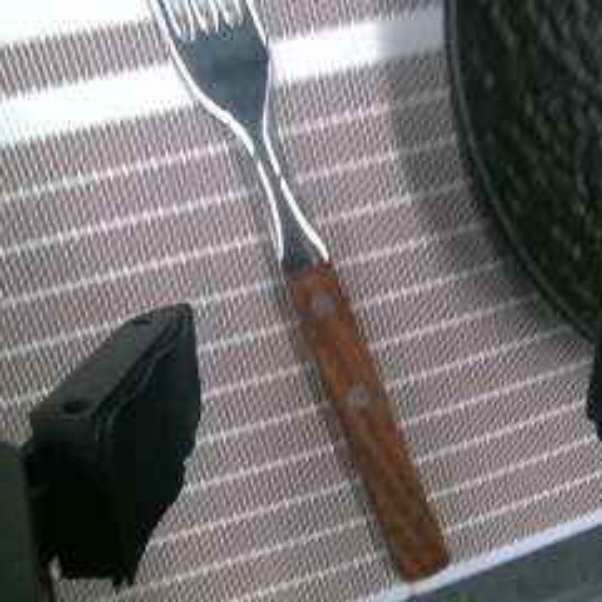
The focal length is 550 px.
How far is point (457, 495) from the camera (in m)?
0.174
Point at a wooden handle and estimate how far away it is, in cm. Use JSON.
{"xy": [380, 460], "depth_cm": 16.0}
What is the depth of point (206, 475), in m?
0.159
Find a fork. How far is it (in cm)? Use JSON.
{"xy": [214, 31], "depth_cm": 14.0}
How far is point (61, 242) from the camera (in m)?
0.143
